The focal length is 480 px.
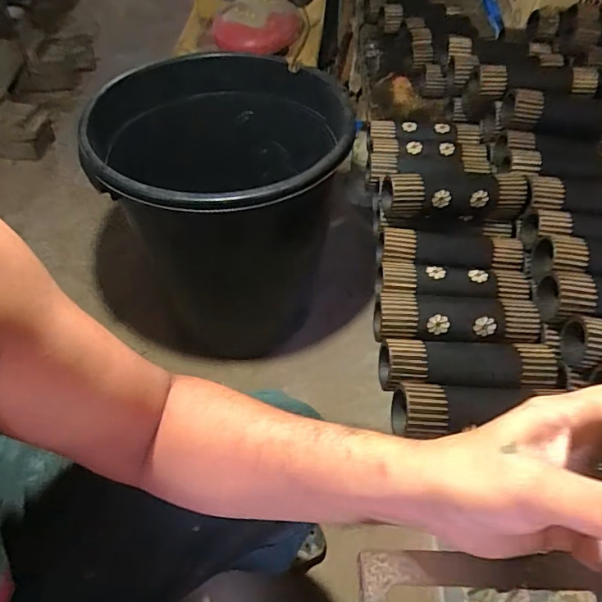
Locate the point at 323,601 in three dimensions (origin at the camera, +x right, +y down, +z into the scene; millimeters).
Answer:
(40, 527, 840)

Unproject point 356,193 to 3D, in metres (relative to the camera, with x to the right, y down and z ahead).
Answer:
(0.176, -0.343, 1.523)

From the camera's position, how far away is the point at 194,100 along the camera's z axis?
3.459 ft

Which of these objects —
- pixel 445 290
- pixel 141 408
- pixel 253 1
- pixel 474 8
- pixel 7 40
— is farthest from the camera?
pixel 7 40

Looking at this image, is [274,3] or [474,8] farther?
[274,3]

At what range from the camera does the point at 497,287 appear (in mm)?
573

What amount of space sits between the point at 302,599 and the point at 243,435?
680 mm

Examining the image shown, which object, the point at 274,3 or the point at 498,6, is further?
the point at 274,3

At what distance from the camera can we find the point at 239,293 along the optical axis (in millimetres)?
1245

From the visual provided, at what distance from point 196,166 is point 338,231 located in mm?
456

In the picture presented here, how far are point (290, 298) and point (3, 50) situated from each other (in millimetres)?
1337

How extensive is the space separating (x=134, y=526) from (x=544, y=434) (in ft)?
1.252

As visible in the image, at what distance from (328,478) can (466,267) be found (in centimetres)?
38.1

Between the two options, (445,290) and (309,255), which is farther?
(309,255)

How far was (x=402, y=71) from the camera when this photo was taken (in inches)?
37.31

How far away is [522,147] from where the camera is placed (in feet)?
2.230

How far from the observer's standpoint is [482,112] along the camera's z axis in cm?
75.2

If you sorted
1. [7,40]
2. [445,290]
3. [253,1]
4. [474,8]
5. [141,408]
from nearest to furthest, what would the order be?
[141,408] → [445,290] → [474,8] → [253,1] → [7,40]

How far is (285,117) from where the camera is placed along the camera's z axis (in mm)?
1027

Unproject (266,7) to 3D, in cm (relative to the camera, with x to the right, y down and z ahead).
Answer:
(-8.8, -75.6, 123.5)

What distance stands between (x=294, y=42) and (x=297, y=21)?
5.14 inches

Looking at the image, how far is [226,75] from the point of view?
98.7cm

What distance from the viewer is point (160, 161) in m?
1.228
